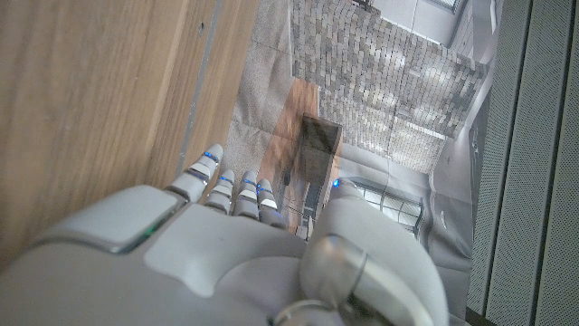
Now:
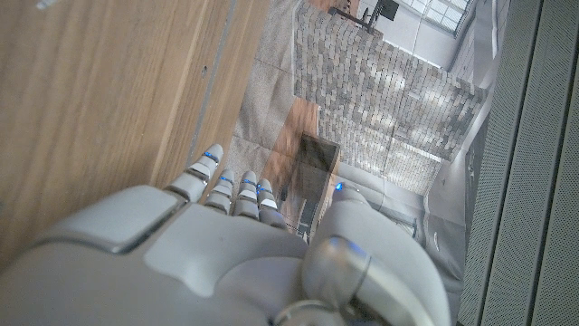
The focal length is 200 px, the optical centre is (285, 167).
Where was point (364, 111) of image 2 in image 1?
[365, 91]
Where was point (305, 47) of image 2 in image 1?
[302, 27]
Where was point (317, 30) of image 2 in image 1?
[314, 9]
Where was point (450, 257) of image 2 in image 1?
[458, 235]
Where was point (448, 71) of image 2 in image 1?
[448, 47]
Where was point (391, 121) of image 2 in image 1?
[393, 100]
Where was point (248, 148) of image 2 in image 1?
[248, 132]
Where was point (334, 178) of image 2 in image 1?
[337, 160]
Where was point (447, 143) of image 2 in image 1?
[450, 120]
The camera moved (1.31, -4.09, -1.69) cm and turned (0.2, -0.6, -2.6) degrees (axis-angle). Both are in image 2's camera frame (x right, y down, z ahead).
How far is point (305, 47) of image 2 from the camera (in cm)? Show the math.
Same point in image 1: (302, 27)
Lens distortion: small, but non-square pixels can throw off triangulation
Estimated depth ~ 62.0 cm
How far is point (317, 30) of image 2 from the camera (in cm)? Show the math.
Same point in image 1: (314, 9)
Lens distortion: small, but non-square pixels can throw off triangulation
Estimated depth ~ 63.0 cm
